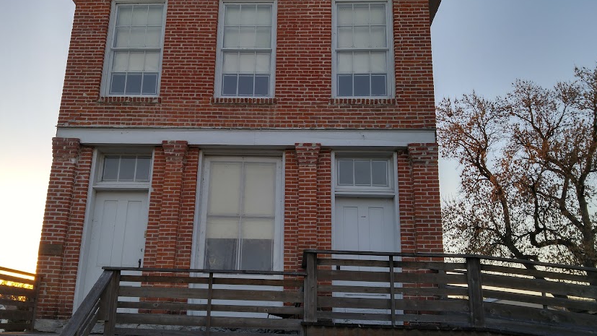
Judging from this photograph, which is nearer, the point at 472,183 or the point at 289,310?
the point at 289,310

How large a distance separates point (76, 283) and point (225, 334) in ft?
10.9

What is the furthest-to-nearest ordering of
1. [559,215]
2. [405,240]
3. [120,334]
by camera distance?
[559,215] → [405,240] → [120,334]

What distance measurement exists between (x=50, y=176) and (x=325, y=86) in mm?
5200

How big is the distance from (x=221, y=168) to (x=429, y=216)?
3.75 m

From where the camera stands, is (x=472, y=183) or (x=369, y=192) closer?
(x=369, y=192)

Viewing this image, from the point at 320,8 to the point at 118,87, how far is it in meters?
4.16

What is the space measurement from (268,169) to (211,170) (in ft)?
3.38

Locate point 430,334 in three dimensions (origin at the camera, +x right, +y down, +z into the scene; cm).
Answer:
(172, 218, 731)

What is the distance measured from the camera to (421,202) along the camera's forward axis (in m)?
9.50

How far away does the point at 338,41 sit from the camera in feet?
34.9

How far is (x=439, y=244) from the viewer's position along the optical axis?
30.4 feet

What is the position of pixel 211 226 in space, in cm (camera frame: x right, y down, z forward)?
(-154, 103, 973)

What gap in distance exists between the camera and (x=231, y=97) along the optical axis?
10.3 m

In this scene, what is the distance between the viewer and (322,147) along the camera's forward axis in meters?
9.86

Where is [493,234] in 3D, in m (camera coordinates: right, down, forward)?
(7.56, 2.58, 21.76)

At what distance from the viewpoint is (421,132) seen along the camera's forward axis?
9.85m

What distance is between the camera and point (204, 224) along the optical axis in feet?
31.8

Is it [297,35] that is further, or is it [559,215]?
[559,215]

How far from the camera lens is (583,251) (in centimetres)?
1864

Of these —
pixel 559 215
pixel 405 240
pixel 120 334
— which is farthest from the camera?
pixel 559 215

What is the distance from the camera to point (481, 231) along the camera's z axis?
21.7 m

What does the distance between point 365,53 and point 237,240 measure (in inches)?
168
